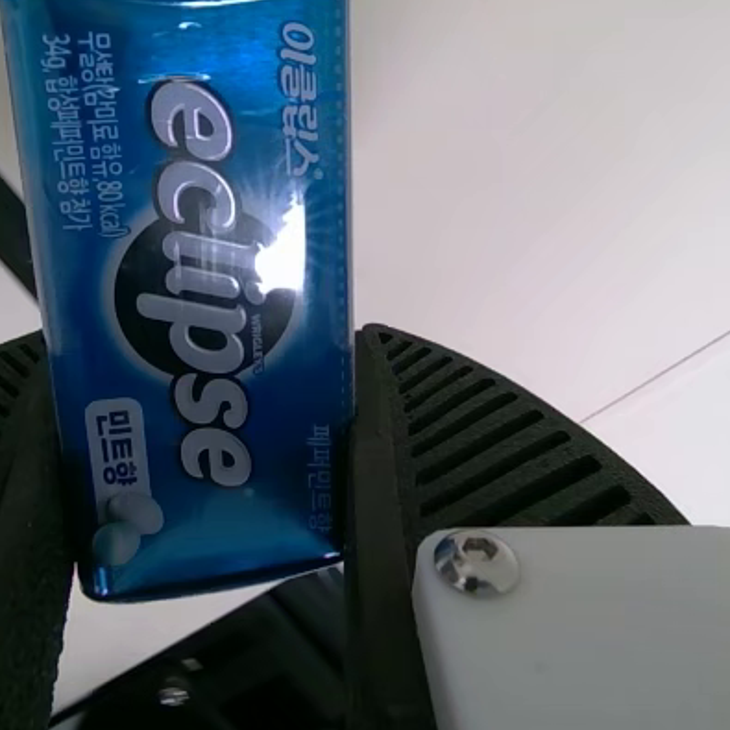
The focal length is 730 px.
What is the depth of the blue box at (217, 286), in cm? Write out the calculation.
Physical size ≈ 3.5 cm
Edges: (41, 290), (347, 284)
Size in pixels = √((347 − 41)² + (290 − 284)²) = 306 px
Depth = focal length × physical size / size in pixels = 730 × 3.5 / 306 = 8.3 cm
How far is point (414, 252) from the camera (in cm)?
19.9
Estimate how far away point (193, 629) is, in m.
0.247
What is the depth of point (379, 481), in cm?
8.0
